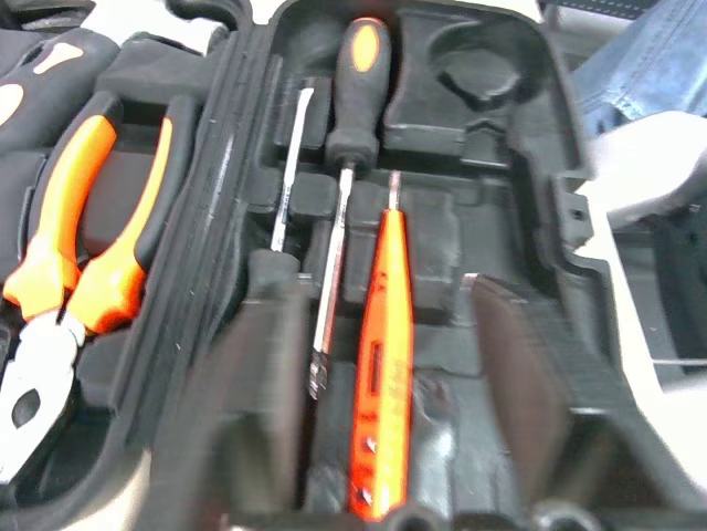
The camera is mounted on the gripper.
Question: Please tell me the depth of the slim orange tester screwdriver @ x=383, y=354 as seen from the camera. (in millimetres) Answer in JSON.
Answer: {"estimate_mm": 138}

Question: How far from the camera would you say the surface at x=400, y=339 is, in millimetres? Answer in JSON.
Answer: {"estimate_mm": 141}

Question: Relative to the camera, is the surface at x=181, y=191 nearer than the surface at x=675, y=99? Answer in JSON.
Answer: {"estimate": true}

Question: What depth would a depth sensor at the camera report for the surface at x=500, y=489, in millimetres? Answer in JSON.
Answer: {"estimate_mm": 139}

